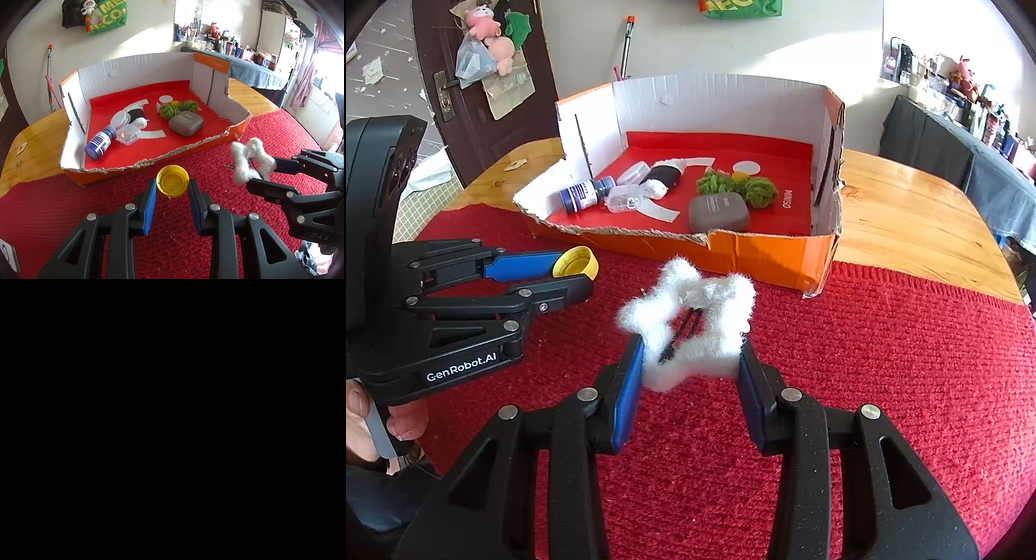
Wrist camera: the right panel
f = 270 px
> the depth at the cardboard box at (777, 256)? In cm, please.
15.2 cm
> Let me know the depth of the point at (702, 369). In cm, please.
10.7 cm
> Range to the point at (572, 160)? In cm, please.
28.3 cm
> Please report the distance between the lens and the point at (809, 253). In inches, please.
5.8 in
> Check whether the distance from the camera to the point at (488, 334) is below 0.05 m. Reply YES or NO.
NO
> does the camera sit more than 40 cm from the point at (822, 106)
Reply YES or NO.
NO
